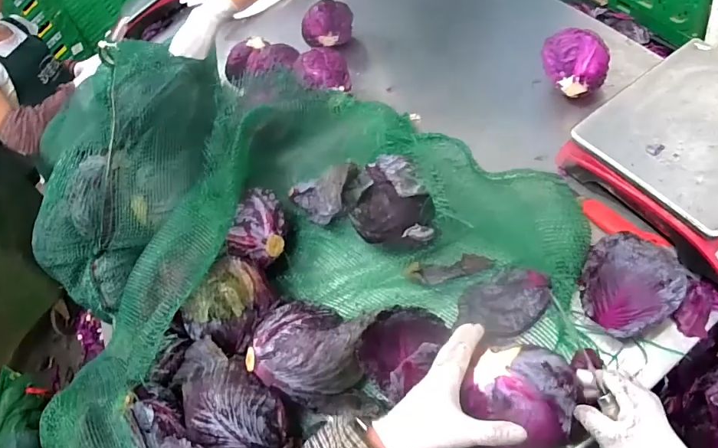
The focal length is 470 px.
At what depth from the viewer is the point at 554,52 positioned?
24.44 inches

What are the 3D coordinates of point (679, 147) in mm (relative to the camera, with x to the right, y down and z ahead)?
(361, -94, 443)

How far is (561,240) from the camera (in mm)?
506

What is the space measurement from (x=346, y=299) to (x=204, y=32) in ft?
1.794

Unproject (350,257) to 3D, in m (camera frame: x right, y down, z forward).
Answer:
(-0.012, 0.045, 0.657)

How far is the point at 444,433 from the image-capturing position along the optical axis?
361mm

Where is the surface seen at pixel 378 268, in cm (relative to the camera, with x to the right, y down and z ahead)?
(2.7, 5.9, 63.0)

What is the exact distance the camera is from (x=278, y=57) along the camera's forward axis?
2.849 feet

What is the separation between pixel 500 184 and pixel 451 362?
0.759 ft

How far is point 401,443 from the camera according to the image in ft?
1.187

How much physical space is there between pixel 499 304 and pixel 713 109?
1.233ft

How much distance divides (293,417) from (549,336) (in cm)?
31.8

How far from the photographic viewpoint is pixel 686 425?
1.662ft

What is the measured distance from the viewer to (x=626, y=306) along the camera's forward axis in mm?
469

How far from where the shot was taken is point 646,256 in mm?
470

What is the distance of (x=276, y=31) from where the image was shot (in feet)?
4.005
